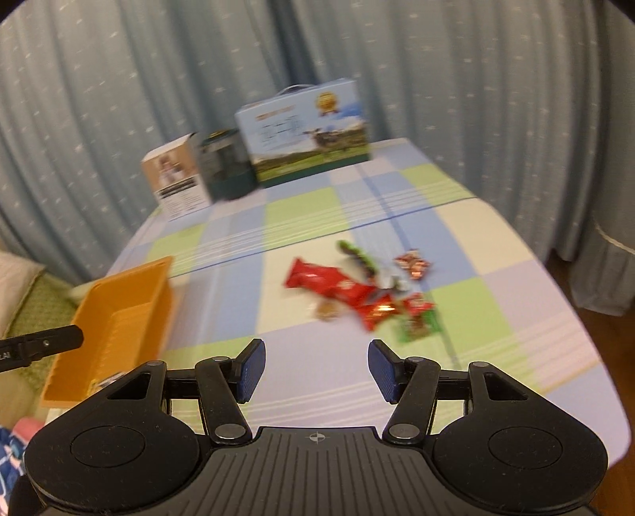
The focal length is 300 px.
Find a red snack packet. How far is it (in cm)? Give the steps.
Location: (371, 314)
Endpoints: (362, 320), (393, 302)
Span in the image = √((393 - 362)² + (320 - 302)²) = 36 px
True span ≈ 4.2 cm
Depth = focal length × true span / span in the image = 300 × 4.2 / 36 = 35.0 cm
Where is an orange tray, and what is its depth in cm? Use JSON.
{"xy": [122, 318], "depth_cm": 46.3}
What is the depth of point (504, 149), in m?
0.90
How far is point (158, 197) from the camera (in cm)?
67.5
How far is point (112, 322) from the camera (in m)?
0.46
